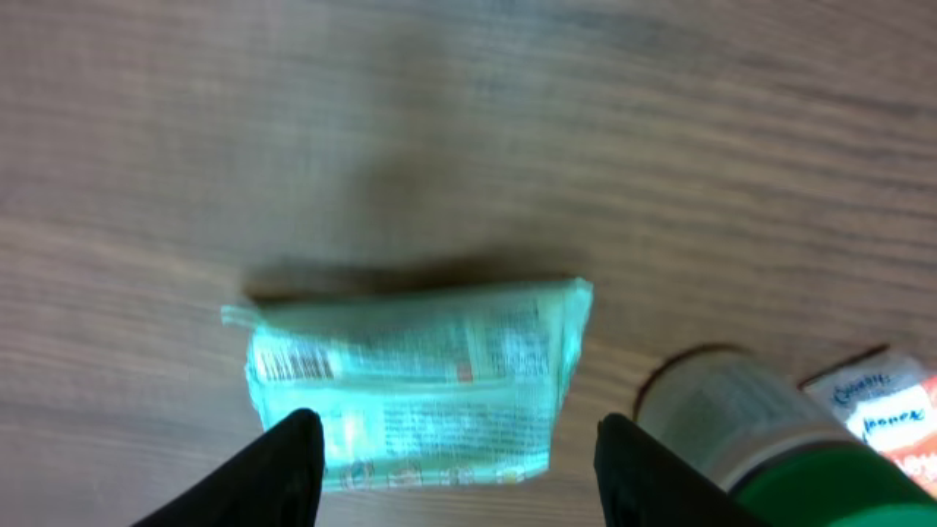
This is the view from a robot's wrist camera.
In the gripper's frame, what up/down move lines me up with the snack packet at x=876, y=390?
Down: 6.3cm
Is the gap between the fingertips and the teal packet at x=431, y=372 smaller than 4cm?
No
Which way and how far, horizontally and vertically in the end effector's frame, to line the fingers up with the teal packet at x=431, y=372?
Left: 1.1cm, down: 2.7cm
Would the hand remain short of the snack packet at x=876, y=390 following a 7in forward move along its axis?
No
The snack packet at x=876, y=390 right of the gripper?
Yes
